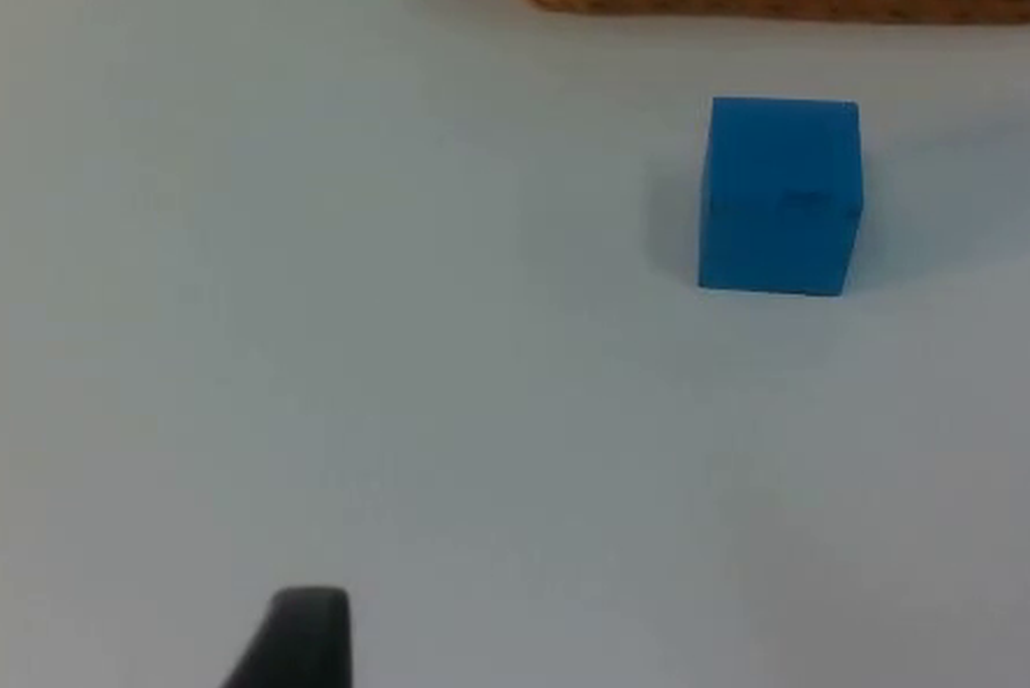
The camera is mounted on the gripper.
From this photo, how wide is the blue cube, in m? 0.05
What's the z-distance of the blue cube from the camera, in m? 0.47
